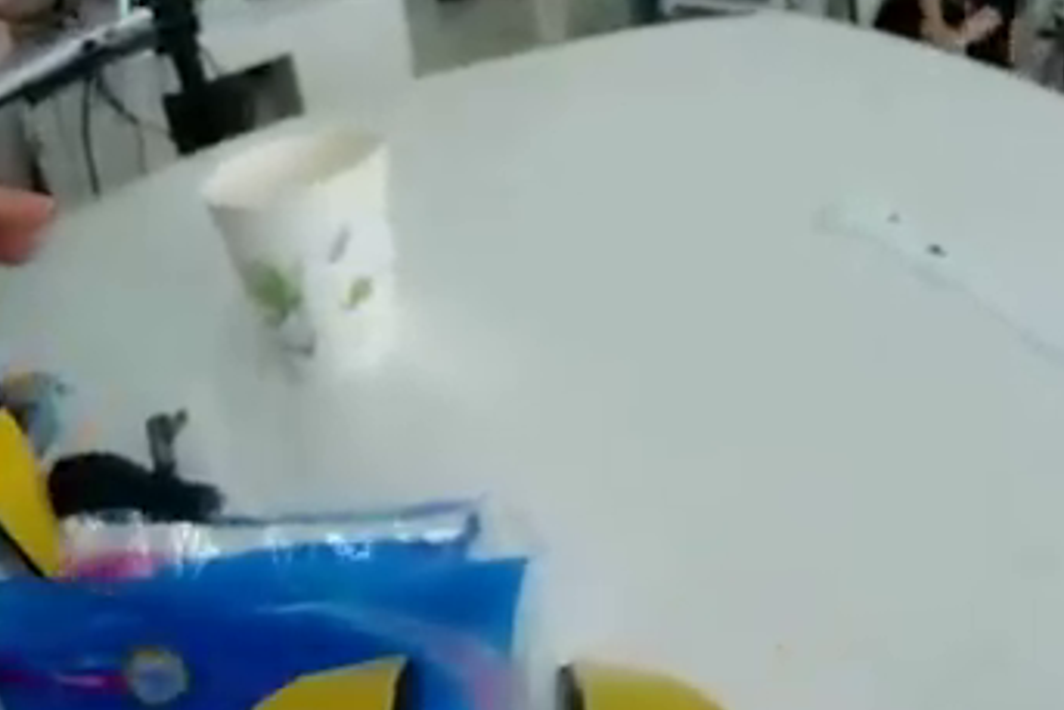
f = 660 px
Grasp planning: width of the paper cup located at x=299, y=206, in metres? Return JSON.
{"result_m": 0.056}

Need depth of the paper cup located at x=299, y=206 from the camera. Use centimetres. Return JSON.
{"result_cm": 19.8}

